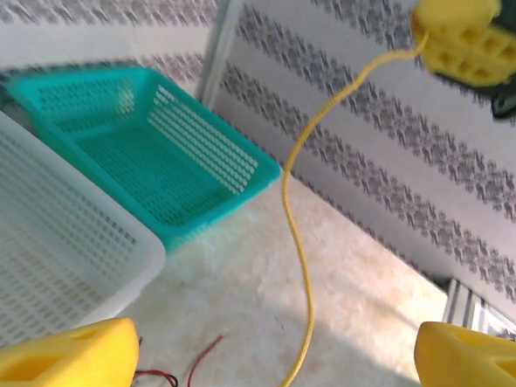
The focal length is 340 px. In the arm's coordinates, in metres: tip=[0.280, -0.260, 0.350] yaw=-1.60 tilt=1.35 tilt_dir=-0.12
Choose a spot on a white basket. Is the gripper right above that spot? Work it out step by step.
White basket: at (79, 258)
Going straight down, the gripper lands: below the picture
Error right in the picture ≈ -0.140 m
Error up in the picture ≈ 0.236 m
Picture right, in the arm's axes = (cos(yaw), sin(yaw)) = (cos(-1.60), sin(-1.60)) = (-0.029, -1.000)
Picture up, in the arm's axes = (-sin(yaw), cos(yaw)) = (1.000, -0.029)
Move = error right · picture right + error up · picture up = -0.140 · (-0.029, -1.000) + 0.236 · (1.000, -0.029) = (0.240, 0.133) m
Target = tip + move = (0.280, -0.260) + (0.240, 0.133) = (0.520, -0.127) m
Length of the move = √(0.240² + 0.133²) = 0.274 m
Lined up (within 0.02 m)? 0.274 ≥ 0.02, so no
